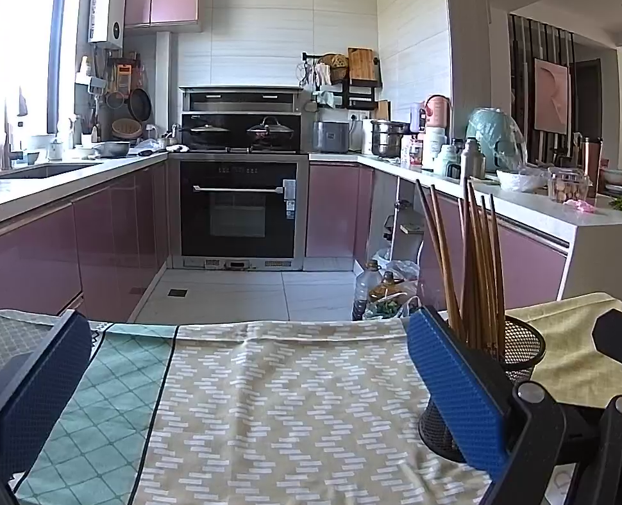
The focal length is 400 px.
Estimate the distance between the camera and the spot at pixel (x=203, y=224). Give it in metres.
Approx. 2.52 m.
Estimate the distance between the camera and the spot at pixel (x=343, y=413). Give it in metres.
Approx. 0.34 m.
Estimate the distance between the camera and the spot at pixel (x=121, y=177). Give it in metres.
Approx. 1.56 m.
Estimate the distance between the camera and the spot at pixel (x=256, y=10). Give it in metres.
Approx. 2.60 m.
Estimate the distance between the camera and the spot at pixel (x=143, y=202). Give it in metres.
Approx. 1.95 m.
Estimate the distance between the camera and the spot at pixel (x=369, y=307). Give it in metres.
Approx. 1.62 m.
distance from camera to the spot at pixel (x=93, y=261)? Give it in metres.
Approx. 1.25 m.
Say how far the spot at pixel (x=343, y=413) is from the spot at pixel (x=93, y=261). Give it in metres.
Approx. 1.21 m.
